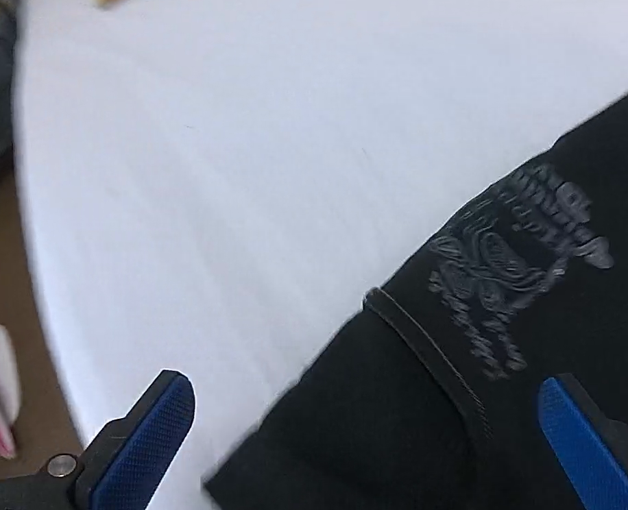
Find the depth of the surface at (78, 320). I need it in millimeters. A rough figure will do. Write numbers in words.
two hundred sixty millimetres
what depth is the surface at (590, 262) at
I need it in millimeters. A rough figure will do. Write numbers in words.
one hundred fifty-six millimetres
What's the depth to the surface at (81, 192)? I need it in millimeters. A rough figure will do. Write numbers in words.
three hundred fifteen millimetres
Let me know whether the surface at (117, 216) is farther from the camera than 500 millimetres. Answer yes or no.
no
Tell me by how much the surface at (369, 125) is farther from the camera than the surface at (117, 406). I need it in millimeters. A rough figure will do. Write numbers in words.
thirty-nine millimetres
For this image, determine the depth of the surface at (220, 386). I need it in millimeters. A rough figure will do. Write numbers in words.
two hundred thirteen millimetres
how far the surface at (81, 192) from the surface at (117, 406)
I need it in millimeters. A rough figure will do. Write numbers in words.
one hundred eighty-three millimetres
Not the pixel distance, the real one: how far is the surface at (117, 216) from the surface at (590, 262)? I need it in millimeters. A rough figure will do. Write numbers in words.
two hundred ninety-nine millimetres
